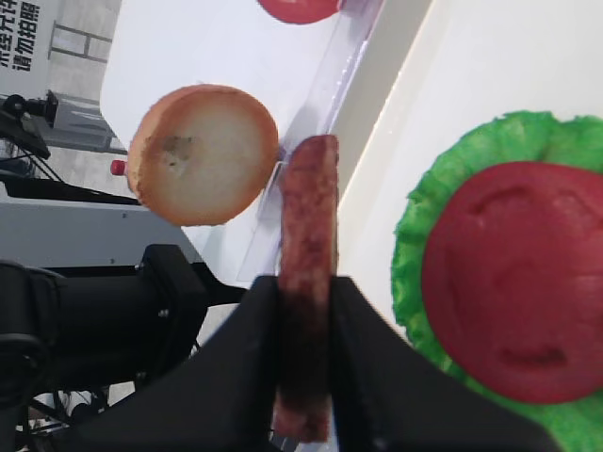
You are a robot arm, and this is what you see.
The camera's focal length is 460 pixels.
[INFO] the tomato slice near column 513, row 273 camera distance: 16.3 cm
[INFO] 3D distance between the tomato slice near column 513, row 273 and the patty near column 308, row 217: 9.3 cm
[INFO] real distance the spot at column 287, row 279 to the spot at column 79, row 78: 236.8 cm
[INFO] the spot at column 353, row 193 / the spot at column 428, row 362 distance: 18.9 cm
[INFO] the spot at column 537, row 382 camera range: 15.5 cm
